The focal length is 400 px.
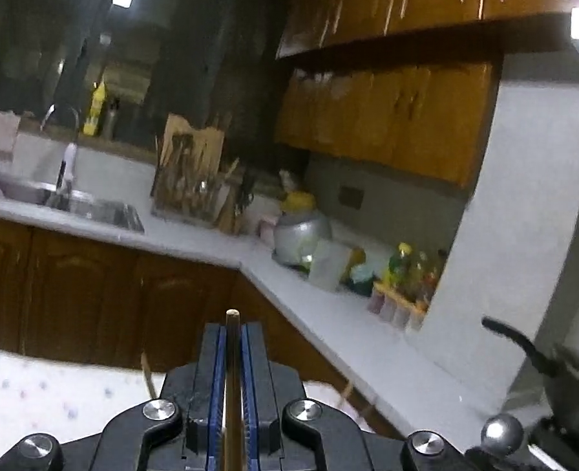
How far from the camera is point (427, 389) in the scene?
0.82m

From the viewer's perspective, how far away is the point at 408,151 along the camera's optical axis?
3.926 feet

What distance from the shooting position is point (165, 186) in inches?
62.48

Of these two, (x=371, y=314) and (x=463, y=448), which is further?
(x=371, y=314)

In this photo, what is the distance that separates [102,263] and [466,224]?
1.11 meters

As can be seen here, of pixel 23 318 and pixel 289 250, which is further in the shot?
pixel 289 250

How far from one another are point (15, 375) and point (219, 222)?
137.7 centimetres

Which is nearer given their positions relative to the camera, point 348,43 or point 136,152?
point 348,43

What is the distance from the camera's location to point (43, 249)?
1088mm

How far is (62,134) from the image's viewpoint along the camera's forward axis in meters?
1.48

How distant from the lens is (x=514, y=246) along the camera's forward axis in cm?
88.0

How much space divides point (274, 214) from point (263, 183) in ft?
0.61

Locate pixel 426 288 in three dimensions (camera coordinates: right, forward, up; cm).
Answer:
(46.4, 128.5, -17.5)

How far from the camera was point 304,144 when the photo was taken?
1760 millimetres

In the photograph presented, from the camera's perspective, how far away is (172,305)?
1345 mm

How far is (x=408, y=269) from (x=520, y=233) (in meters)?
0.56

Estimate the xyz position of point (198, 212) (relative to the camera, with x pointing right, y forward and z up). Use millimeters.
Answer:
(-395, 1710, 101)

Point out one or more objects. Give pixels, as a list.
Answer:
- wok (578,396)
